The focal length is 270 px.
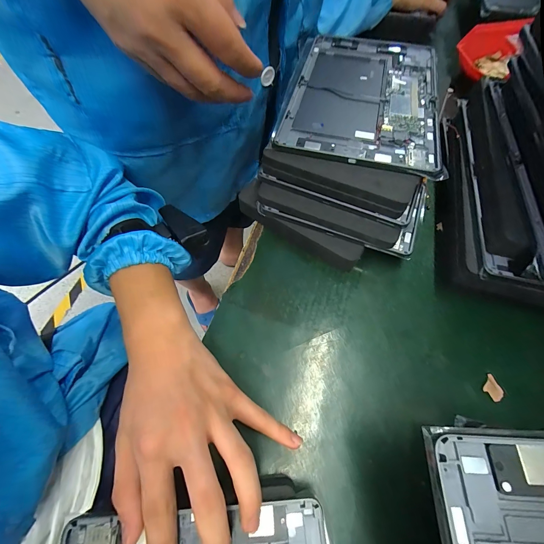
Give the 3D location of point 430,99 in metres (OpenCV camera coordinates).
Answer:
(0.182, -0.198, 0.308)

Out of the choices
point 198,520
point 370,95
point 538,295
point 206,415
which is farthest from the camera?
point 370,95

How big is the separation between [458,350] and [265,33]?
368 mm

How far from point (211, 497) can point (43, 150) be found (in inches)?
11.54

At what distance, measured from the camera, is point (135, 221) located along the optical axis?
0.268 meters

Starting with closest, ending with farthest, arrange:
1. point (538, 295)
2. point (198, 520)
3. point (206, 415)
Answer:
point (198, 520), point (206, 415), point (538, 295)

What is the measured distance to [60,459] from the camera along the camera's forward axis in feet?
0.962

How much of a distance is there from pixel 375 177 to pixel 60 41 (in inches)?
11.60

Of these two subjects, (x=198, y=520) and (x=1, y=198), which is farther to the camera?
(x=1, y=198)

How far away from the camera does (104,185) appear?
10.34 inches

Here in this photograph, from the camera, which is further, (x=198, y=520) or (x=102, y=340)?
(x=102, y=340)

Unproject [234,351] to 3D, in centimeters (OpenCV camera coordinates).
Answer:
(-3.5, 7.4, 24.9)

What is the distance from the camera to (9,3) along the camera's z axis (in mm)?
197

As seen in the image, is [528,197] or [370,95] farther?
[370,95]

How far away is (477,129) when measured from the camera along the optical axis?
0.296 metres

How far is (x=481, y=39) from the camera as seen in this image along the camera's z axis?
0.408 m

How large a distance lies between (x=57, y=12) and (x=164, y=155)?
5.60 inches

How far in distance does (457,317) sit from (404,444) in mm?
132

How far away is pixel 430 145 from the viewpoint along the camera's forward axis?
277mm

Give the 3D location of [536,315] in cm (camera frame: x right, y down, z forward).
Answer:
(25.0, 4.1, 25.4)

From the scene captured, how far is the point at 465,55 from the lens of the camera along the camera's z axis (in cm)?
42.9

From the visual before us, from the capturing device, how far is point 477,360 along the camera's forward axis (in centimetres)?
24.6

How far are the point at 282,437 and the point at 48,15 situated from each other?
0.366 metres
